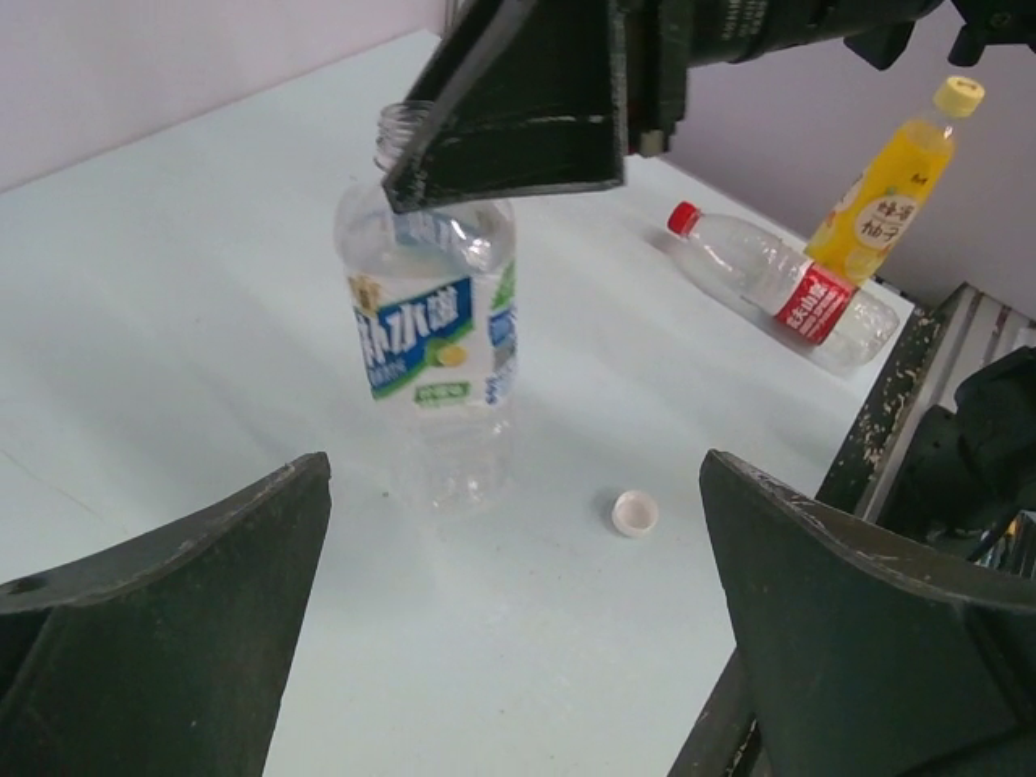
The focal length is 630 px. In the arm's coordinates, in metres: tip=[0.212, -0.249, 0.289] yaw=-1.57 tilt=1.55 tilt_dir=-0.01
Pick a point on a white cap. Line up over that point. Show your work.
White cap: at (635, 513)
Where the gripper would land: (451, 716)
Gap right in the image: about 0.125 m
Gap up in the image: about 0.135 m
Image right, in the arm's axes = (cos(yaw), sin(yaw)) = (cos(-1.57), sin(-1.57)) = (0.001, -1.000)
Image up, in the arm's axes = (-sin(yaw), cos(yaw)) = (1.000, 0.001)
Move = gap right * image right + gap up * image up = 0.125 * (0.001, -1.000) + 0.135 * (1.000, 0.001) = (0.135, -0.125) m
Target = tip + move = (0.212, -0.249) + (0.135, -0.125) = (0.347, -0.374) m
Distance to move = sqrt(0.135^2 + (-0.125)^2) = 0.184 m
Already lined up (within 0.02 m)? 0.184 >= 0.02, so no
